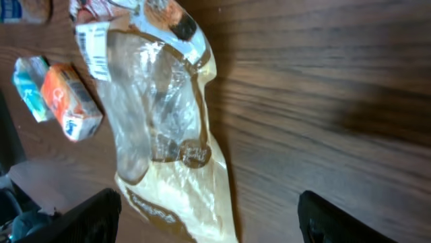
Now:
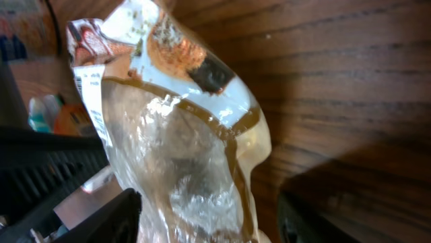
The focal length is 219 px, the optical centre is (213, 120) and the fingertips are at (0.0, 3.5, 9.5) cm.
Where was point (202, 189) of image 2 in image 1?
[174, 107]
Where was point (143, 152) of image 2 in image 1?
[136, 81]
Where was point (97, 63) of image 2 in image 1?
[102, 20]
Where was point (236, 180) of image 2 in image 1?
[197, 97]
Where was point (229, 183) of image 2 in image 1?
[192, 100]
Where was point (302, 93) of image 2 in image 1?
[239, 45]
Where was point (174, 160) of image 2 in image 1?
[157, 87]
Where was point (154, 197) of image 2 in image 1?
[142, 117]
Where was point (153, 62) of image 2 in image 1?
[147, 19]
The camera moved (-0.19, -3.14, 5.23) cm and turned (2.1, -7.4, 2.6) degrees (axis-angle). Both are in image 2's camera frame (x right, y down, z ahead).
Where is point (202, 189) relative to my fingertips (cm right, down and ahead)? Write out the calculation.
In image 1: (174, 107)
Lens distortion: small
Without the rotation = (174, 107) rotated by (-2.1, 7.4, -2.6) degrees = (202, 116)
Shift in y = 116 − 189 = -73 px
Pixels from centre = 116 − 120 = -4 px
Depth = (focal length × move down − pixels from centre × move ahead) / shift = (219 × (-3.14) − (-4) × 5.23) / (-73) = (-687.66 − (-20.92)) / (-73) = -666.74 / (-73) = 9.1 cm
Right of the camera = (x − centre x) × depth / focal length = (202 − 213) × 9.1 / 219 = -0.5 cm
Down from the camera = (y − centre y) × depth / focal length = (189 − 120) × 9.1 / 219 = 2.9 cm
Offset = (right, down, depth) − fingertips = (-0.5, 2.9, 9.1) − (0.0, 3.5, 9.5) = (-0.5, -0.6, -0.4) cm
Between the fingers? yes
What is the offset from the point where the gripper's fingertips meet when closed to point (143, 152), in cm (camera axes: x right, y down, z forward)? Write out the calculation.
In image 1: (136, 81)
Lens distortion: small
Without the rotation = (136, 81) rotated by (-2.1, 7.4, -2.6) degrees = (165, 93)
Shift in y = 93 − 152 = -59 px
Pixels from centre = 93 − 120 = -27 px
Depth = (focal length × move down − pixels from centre × move ahead) / shift = (219 × (-3.14) − (-27) × 5.23) / (-59) = (-687.66 − (-141.21)) / (-59) = -546.45 / (-59) = 9.3 cm
Right of the camera = (x − centre x) × depth / focal length = (143 − 213) × 9.3 / 219 = -3.0 cm
Down from the camera = (y − centre y) × depth / focal length = (152 − 120) × 9.3 / 219 = 1.4 cm
Offset = (right, down, depth) − fingertips = (-3.0, 1.4, 9.3) − (0.0, 3.5, 9.5) = (-3.0, -2.1, -0.2) cm
Between the fingers? no
